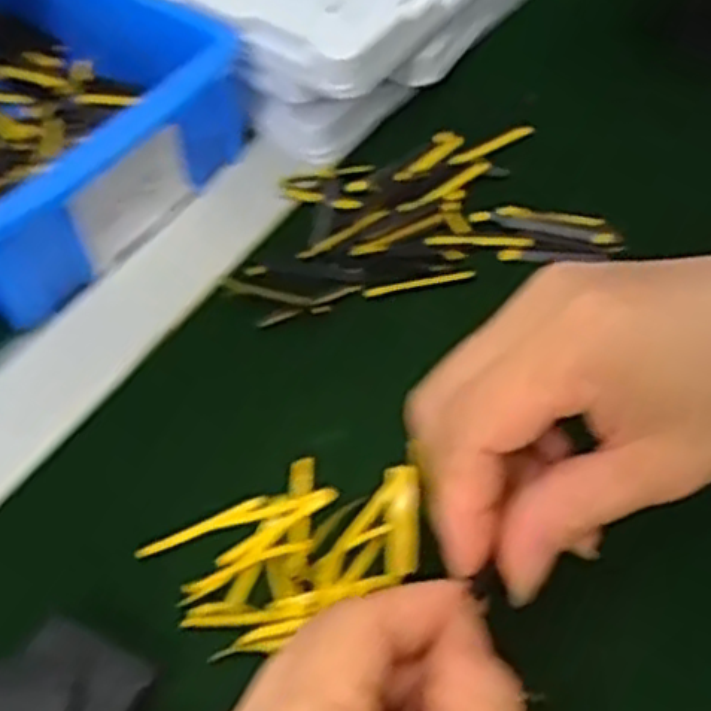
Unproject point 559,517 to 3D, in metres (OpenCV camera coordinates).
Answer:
(0.052, 0.041, 0.251)

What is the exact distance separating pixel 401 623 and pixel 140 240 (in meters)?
0.219

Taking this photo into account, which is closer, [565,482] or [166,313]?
[565,482]

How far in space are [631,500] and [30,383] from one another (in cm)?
24.0

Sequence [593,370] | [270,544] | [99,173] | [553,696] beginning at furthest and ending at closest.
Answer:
[99,173] → [270,544] → [553,696] → [593,370]

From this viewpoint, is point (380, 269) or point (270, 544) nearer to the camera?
point (270, 544)

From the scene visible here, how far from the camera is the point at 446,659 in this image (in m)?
0.236

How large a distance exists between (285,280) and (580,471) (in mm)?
172

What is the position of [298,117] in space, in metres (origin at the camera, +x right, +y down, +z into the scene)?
(-0.023, -0.101, 0.413)

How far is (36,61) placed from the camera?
0.463 m

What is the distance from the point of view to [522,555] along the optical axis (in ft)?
0.835

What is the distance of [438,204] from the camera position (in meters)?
0.394

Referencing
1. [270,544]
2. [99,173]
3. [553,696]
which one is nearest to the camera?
[553,696]

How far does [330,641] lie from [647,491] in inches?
3.46

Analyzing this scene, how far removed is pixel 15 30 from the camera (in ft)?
1.560

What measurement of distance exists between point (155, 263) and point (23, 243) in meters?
0.061

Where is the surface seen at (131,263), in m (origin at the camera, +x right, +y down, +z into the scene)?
(-0.088, -0.037, 0.399)

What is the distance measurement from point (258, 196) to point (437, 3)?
10.9cm

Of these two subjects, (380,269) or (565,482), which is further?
(380,269)

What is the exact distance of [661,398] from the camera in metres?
0.235

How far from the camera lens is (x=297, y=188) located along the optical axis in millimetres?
415

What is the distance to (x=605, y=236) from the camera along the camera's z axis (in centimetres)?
38.1

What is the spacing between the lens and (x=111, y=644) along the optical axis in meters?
0.301
